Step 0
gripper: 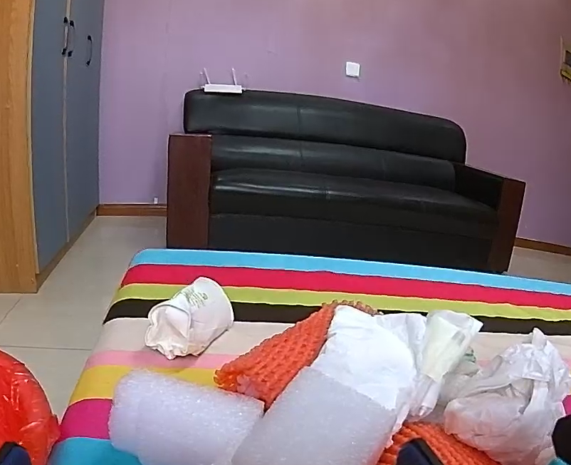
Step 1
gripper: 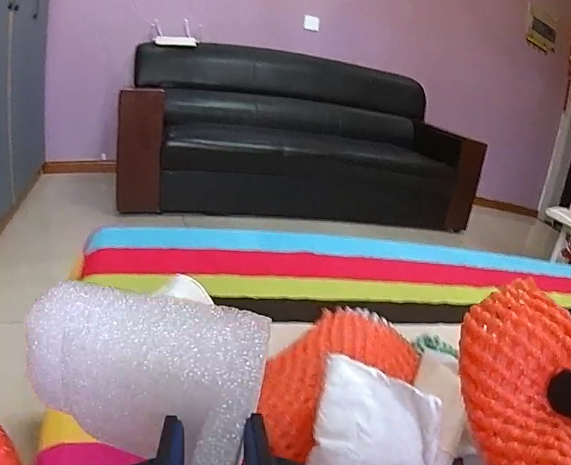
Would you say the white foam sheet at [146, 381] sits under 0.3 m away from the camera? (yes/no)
Yes
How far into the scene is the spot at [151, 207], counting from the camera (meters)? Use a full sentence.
The estimated depth of the spot at [151, 207] from the camera is 1.77 m.
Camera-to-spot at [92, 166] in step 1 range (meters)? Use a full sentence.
Looking through the camera, the spot at [92, 166] in step 1 is about 2.32 m away.
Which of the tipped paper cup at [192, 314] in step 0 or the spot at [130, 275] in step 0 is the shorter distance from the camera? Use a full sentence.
The nearer to the camera, of the tipped paper cup at [192, 314] in step 0 and the spot at [130, 275] in step 0, is the tipped paper cup at [192, 314] in step 0.
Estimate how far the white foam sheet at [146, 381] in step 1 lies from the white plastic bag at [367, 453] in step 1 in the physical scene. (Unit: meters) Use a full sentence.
From the white plastic bag at [367, 453] in step 1 to the white foam sheet at [146, 381] in step 1 it is 0.12 m.
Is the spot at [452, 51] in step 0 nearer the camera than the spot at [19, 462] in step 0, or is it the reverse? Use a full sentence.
The nearer to the camera, of the spot at [452, 51] in step 0 and the spot at [19, 462] in step 0, is the spot at [19, 462] in step 0.
